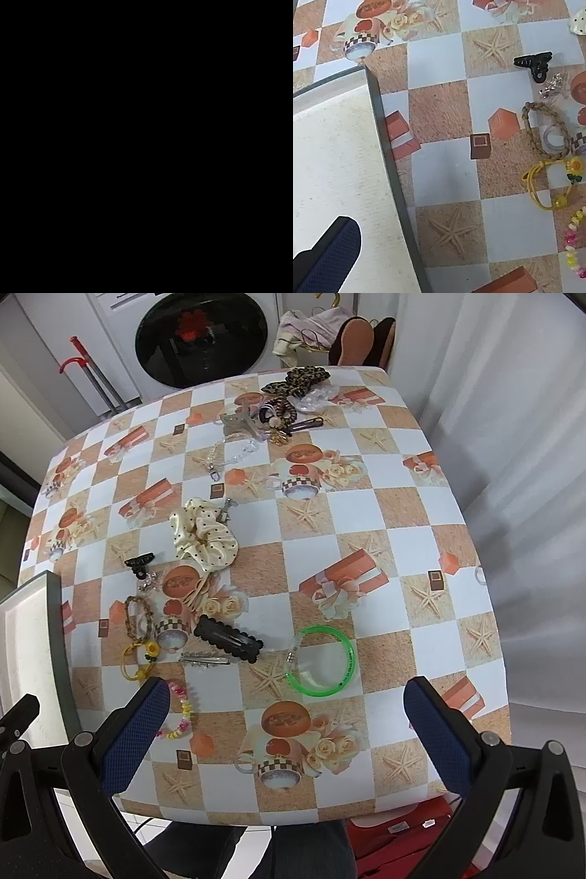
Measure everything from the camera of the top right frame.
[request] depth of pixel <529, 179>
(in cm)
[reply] Close to 27.1cm.
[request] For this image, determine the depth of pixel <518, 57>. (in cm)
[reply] 29.5cm.
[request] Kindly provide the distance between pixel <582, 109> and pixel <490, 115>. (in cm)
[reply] That's roughly 9.6cm.
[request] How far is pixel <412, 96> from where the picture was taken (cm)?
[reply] 32.8cm.
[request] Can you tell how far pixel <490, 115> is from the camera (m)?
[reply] Depth: 0.303m.
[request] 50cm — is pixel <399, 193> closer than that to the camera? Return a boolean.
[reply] true
